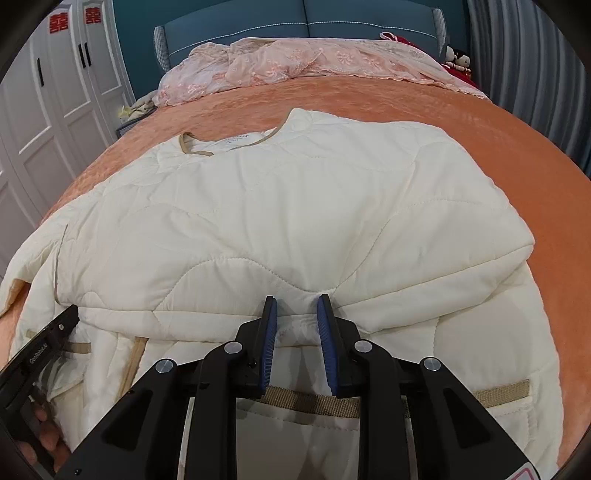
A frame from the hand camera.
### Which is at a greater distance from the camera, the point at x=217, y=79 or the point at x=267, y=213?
the point at x=217, y=79

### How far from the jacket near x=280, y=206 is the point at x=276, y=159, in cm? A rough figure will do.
6 cm

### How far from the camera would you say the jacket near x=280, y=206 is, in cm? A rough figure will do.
15 cm

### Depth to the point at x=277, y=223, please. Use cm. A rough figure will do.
14 cm

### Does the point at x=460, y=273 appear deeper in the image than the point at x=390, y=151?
nope

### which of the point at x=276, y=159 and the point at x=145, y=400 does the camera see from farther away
the point at x=276, y=159

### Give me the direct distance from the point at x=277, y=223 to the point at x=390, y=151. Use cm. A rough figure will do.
11 cm

